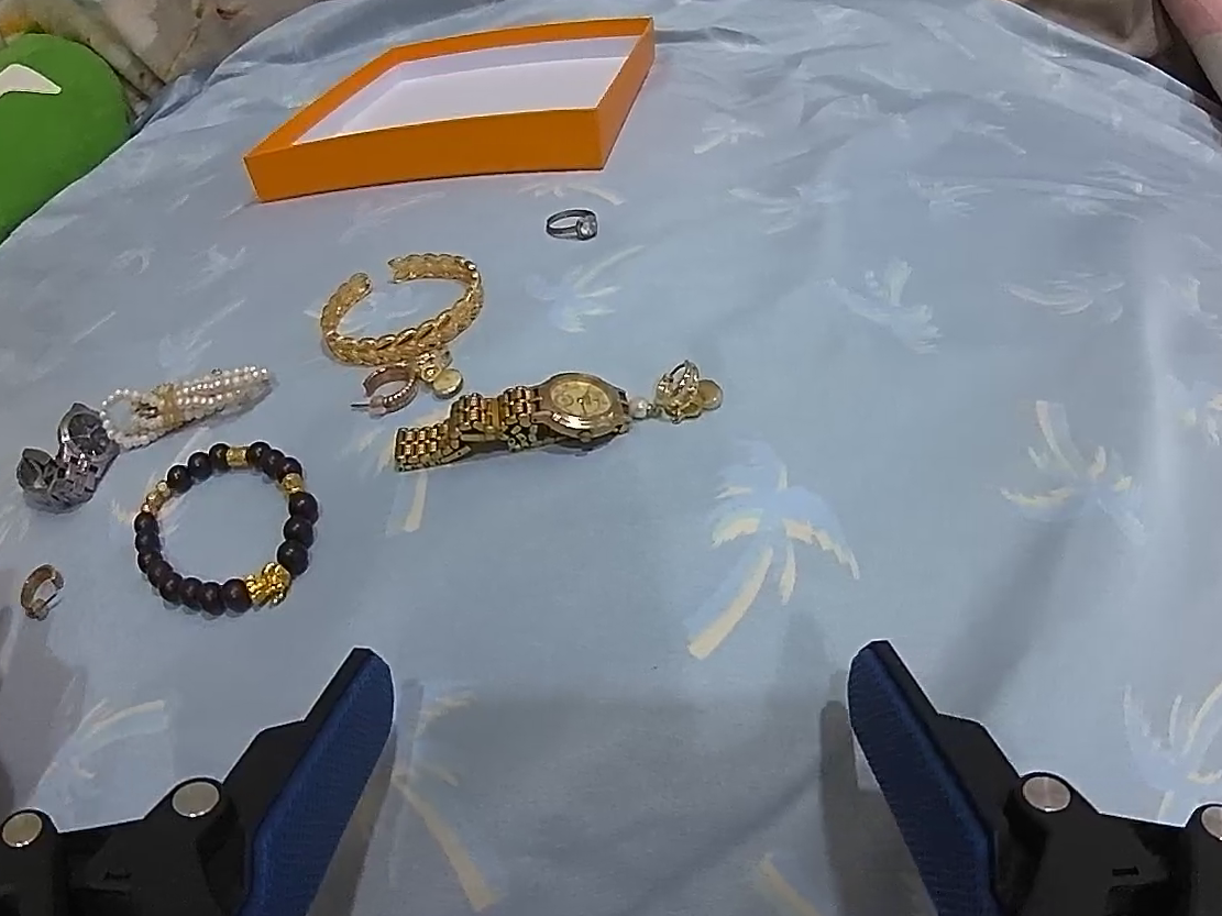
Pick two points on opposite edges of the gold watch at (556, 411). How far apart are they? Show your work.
Real size ≈ 9.0 cm
Opposite edges: (396, 435), (718, 388)
Apparent size = √((718 − 396)² + (435 − 388)²) = 325 px
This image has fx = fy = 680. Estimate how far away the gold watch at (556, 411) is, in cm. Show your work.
Distance from the camera = focal length × real size / apparent size = 680 × 9.0 / 325 = 18.8 cm
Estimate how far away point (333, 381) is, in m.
0.21
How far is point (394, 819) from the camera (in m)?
0.11
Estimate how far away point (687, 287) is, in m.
0.22
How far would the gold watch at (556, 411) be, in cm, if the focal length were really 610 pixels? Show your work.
Distance from the camera = focal length × real size / apparent size = 610 × 9.0 / 325 = 16.9 cm
